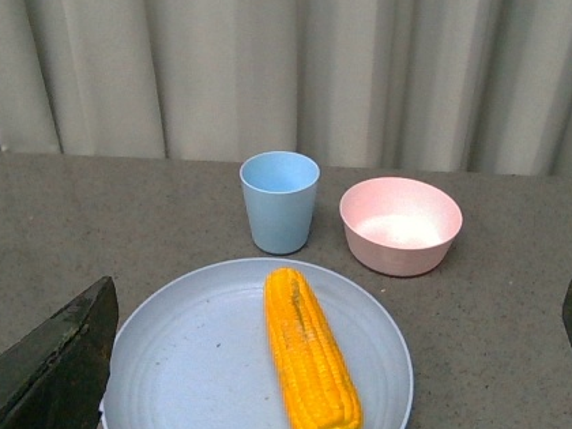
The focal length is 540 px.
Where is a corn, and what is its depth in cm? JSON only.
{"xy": [312, 360], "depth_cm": 37.3}
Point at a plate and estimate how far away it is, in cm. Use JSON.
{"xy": [189, 380], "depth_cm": 41.5}
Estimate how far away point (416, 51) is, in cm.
66.6
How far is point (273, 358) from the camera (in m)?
0.43
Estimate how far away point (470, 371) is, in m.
0.43
